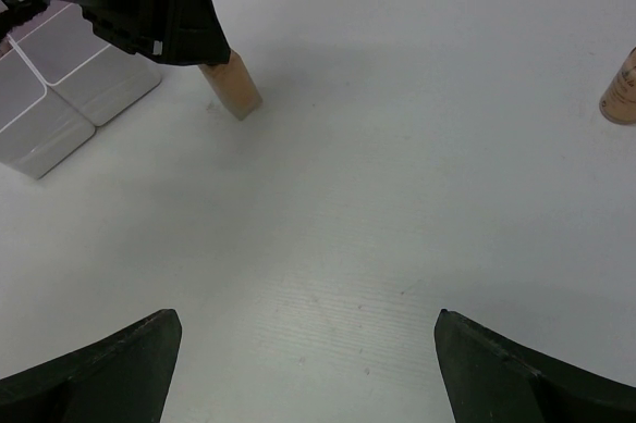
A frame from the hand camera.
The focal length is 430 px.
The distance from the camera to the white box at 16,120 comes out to 40.4 cm.
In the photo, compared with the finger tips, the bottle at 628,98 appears higher.
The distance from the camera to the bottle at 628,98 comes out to 31.7 cm.
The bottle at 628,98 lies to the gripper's right.
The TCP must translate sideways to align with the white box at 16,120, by 27.6 cm to the left.
